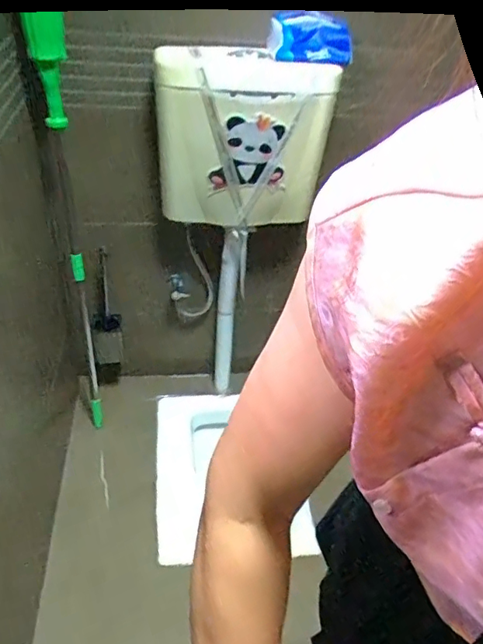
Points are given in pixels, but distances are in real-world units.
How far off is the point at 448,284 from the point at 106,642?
1526mm

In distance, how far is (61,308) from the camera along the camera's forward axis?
138.0cm

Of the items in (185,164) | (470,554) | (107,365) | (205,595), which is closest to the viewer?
(470,554)

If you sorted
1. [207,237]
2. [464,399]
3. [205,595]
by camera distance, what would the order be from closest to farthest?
[464,399] → [205,595] → [207,237]

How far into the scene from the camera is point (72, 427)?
1.64m

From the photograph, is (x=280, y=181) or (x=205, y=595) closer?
(x=205, y=595)

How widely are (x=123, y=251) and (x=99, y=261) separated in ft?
0.23

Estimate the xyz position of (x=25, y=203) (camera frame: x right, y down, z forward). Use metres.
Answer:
(-0.409, -0.224, 0.972)

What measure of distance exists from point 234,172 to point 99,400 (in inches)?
35.55

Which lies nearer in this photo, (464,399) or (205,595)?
(464,399)

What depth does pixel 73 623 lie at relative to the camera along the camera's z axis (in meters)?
1.35

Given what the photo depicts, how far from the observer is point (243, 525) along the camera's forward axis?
0.35 meters

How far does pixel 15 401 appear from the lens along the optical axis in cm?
146.4

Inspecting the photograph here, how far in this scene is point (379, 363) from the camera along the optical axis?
227mm

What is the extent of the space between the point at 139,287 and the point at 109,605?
88.0cm

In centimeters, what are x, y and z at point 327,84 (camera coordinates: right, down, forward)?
(17.8, -49.4, 106.8)

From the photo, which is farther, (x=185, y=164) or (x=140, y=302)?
(x=140, y=302)

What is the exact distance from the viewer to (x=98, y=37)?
0.85 metres

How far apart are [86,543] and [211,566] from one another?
48.79 inches

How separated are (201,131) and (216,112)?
0.06 metres

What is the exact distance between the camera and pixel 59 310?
1382 mm

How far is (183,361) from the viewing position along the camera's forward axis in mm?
1730

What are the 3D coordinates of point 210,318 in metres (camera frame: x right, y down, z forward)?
(-0.097, -0.011, 1.594)
